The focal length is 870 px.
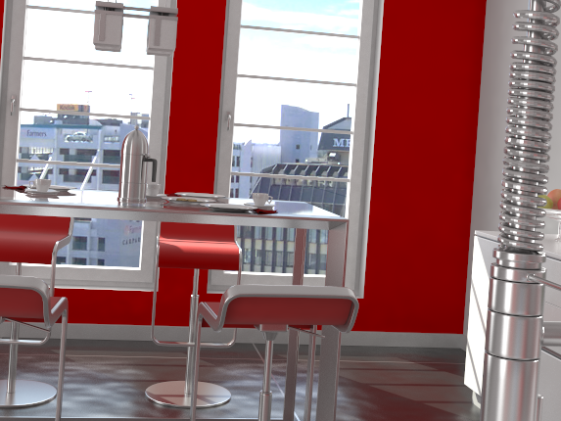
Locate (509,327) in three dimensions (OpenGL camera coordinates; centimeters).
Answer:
(17, -9, -64)

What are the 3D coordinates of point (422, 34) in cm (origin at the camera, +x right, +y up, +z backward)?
(91, 113, -550)

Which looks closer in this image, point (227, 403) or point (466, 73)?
point (227, 403)

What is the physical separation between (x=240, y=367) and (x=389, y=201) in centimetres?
147

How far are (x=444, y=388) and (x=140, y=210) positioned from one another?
2.41m

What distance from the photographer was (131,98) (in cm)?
534

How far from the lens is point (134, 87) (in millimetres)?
5336

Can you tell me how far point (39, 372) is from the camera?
14.8ft

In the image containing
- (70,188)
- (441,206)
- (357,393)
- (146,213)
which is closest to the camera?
(146,213)

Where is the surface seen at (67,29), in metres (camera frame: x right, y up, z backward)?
(-1.30, 1.10, -5.23)

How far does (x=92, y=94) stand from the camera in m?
5.29

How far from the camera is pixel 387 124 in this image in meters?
5.51

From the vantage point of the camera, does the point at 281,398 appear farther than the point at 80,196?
Yes

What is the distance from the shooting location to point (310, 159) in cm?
557

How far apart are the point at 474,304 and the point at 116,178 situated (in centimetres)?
231

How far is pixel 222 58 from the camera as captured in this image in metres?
5.42

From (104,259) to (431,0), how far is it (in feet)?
8.65

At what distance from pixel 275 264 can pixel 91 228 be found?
118 cm

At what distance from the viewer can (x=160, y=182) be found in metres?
5.42

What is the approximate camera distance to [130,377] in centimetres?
454

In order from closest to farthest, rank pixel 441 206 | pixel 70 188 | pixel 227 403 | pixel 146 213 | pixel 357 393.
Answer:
1. pixel 146 213
2. pixel 70 188
3. pixel 227 403
4. pixel 357 393
5. pixel 441 206

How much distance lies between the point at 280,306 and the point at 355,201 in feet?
10.4

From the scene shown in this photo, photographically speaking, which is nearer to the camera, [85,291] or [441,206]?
[85,291]
